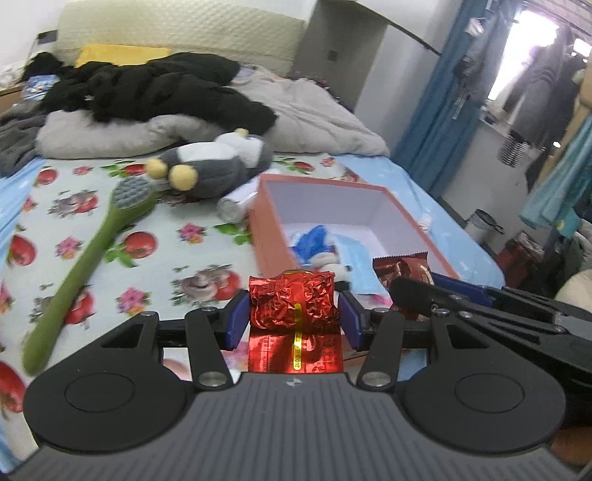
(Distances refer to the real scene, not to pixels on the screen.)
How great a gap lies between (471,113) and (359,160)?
1638 millimetres

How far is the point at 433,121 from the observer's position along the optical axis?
2215mm

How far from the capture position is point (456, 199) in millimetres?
2276

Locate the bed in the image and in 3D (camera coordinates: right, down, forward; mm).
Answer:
(207, 255), at (-159, 41, 485)

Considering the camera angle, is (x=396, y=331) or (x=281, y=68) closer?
(x=396, y=331)

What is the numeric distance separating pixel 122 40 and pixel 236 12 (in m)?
0.82

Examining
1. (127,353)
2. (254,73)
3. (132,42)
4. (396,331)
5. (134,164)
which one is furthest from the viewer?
(132,42)

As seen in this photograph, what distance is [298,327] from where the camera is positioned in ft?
0.44

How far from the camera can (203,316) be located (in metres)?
0.09

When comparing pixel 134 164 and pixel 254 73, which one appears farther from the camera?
pixel 254 73

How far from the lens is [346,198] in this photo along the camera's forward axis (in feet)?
2.03

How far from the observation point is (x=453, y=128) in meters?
2.00

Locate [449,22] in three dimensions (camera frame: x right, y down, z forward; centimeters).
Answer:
(137.0, -188.0, 163.1)

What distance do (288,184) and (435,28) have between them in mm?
2323

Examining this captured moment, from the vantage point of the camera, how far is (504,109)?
1231 millimetres

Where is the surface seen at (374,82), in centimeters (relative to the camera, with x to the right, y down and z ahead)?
(61.8, -118.1, 189.1)

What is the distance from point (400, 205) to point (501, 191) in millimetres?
2012

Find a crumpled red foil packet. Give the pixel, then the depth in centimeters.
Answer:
[294,305], 13.8 centimeters

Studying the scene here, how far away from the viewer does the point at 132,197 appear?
469 mm
